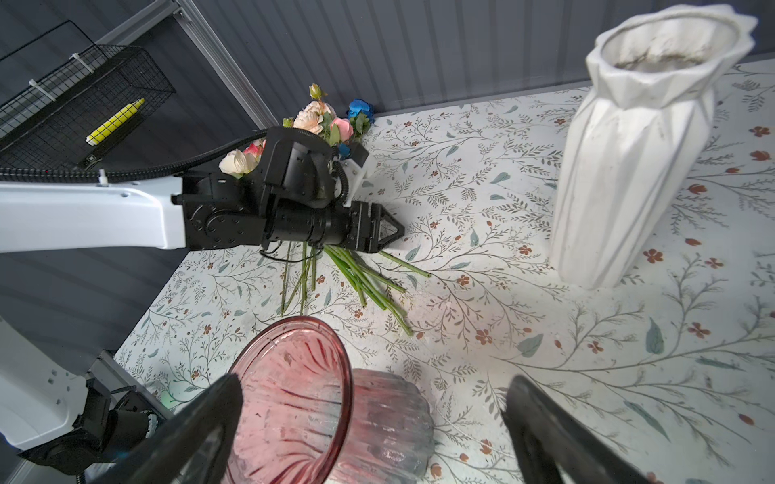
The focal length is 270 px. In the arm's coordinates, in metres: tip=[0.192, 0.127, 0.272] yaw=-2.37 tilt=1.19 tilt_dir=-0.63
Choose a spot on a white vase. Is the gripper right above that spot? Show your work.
White vase: pixel (641, 125)
Spot straight below the gripper: (467, 444)
Gap right in the picture ≈ 0.163 m
Gap up in the picture ≈ 0.134 m
Picture right, in the arm's axes = (cos(yaw), sin(yaw)) = (cos(-2.37), sin(-2.37)) = (-0.717, -0.697)
Picture up, in the arm's axes = (-sin(yaw), cos(yaw)) = (0.697, -0.717)
Move = gap right × picture right + gap up × picture up = 0.163 × (-0.717, -0.697) + 0.134 × (0.697, -0.717) = (-0.023, -0.210) m
New position = tip + move = (0.192, 0.127) + (-0.023, -0.210) = (0.169, -0.083) m
Length of the move = √((-0.023)² + (-0.210)²) = 0.211 m
Lined up (within 0.02 m)? 0.211 ≥ 0.02, so no
